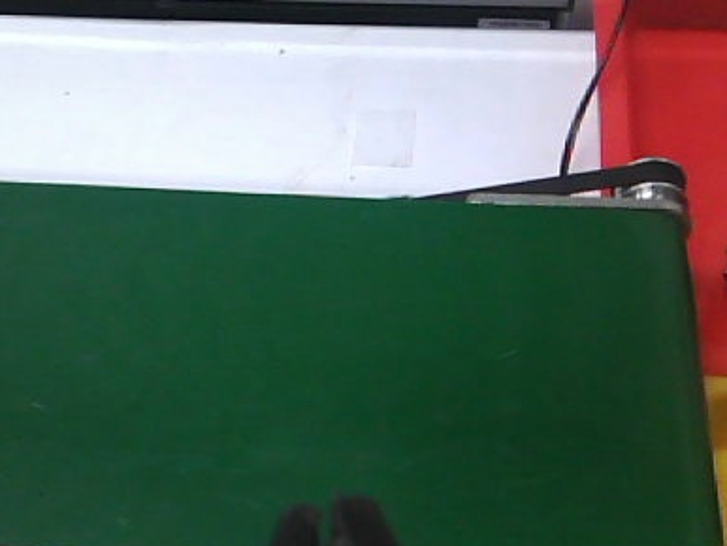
Tell me the distance between pixel (283, 202) and pixel (522, 469). In centimeters, please. Leave out the unit.

13.7

Depth check: which is nearer the camera, pixel (31, 307) or pixel (17, 113)?

pixel (31, 307)

checking depth order, pixel (522, 469) or pixel (119, 238) nearer the camera?

pixel (522, 469)

Please report the distance between the lens and pixel (168, 328). In centimeters, please. Leave out the unit.

31.9

Tell me the distance from the camera to pixel (112, 289). In centimeters, please. Leave out the unit.

33.1

